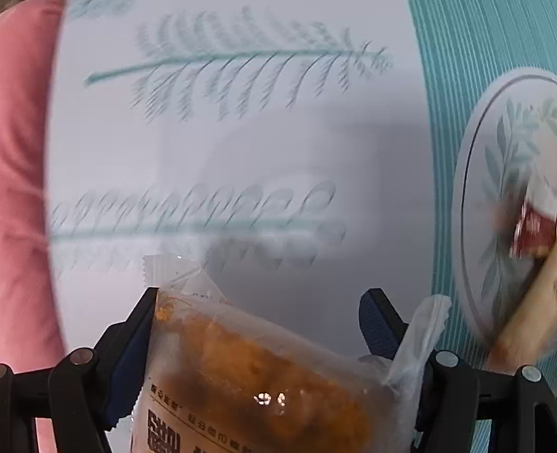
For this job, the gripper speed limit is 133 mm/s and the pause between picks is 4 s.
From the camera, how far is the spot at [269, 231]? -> 13.7 cm
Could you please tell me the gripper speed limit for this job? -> 133 mm/s
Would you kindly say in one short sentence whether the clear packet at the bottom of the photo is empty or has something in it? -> The packet has brown food in it.
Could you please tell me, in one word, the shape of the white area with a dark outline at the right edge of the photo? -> Oval
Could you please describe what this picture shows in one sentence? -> A clear packet of brown food is between the black jaws of a gripper, above a white and teal surface with a leaf pattern and a pink edge at the left.
